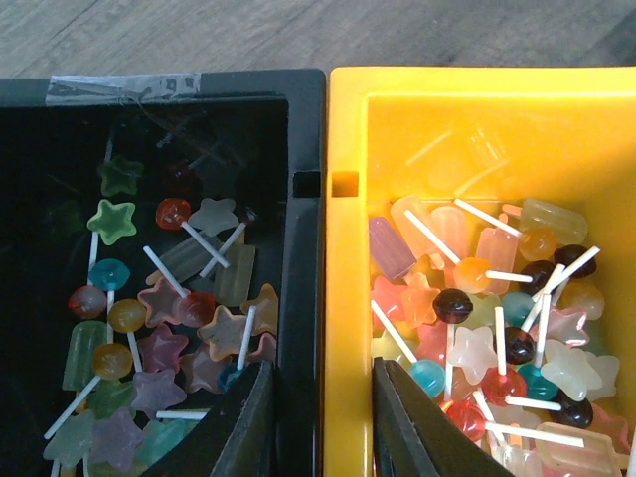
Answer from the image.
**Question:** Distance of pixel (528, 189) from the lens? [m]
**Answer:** 0.156 m.

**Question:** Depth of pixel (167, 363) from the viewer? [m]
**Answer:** 0.155 m.

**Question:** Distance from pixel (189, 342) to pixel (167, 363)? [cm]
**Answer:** 1.1 cm.

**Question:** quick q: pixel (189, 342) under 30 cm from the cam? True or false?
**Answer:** True.

